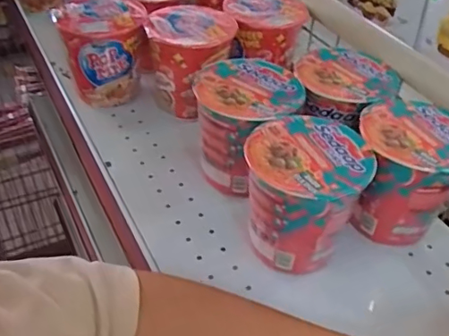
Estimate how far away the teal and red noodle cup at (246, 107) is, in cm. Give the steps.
Edges: (243, 57), (243, 196)
Real size ≈ 14.0 cm
Size in pixels = 196 − 57 = 139 px
Focal length ≈ 540 px
Depth = focal length × real size / size in pixels = 540 × 14.0 / 139 = 54.4 cm
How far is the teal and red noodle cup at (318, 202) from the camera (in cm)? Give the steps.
Edges: (308, 115), (308, 272)
Real size ≈ 14.2 cm
Size in pixels = 272 − 115 = 157 px
Depth = focal length × real size / size in pixels = 540 × 14.2 / 157 = 48.8 cm
